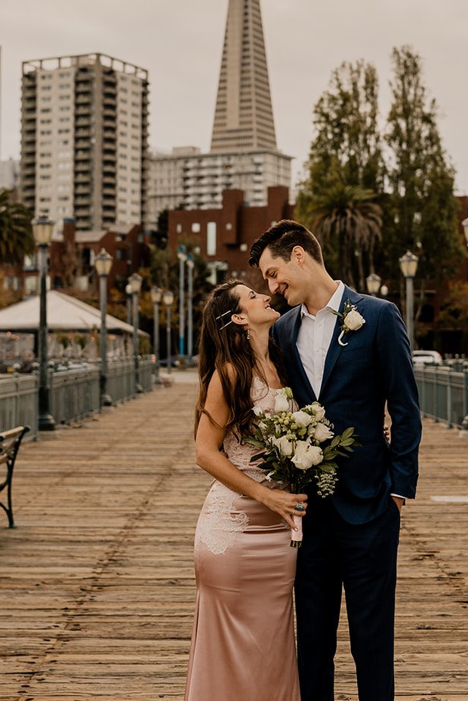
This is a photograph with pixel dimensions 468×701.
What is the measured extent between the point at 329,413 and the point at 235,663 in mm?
962

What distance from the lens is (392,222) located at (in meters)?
58.6

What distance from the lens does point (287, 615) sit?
13.2ft

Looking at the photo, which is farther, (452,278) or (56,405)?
(452,278)

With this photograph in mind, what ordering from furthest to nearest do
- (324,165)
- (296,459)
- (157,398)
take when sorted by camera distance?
(324,165) > (157,398) > (296,459)

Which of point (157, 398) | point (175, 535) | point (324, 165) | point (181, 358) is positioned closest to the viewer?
point (175, 535)

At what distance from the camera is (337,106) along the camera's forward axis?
59337mm

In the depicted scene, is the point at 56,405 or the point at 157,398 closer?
the point at 56,405

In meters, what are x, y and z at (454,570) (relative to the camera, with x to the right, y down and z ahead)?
(1.79, 1.78, 8.78)

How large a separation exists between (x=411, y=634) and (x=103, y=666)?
1949 mm

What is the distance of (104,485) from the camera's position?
14.2 meters

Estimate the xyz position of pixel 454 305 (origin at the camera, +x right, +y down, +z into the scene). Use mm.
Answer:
(15546, -3142, 75439)

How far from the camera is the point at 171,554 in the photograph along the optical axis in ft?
31.4

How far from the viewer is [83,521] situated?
11350 millimetres

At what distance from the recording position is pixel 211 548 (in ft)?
13.2

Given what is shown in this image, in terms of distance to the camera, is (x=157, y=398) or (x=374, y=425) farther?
(x=157, y=398)

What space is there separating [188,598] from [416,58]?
184 feet

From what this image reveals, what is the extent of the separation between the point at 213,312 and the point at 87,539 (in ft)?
21.7

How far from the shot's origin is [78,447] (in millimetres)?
19064

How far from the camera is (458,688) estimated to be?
5.73 metres

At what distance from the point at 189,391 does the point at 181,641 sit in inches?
1359

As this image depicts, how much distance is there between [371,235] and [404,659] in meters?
50.4

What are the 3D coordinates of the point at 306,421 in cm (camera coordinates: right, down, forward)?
(26, 25, 385)
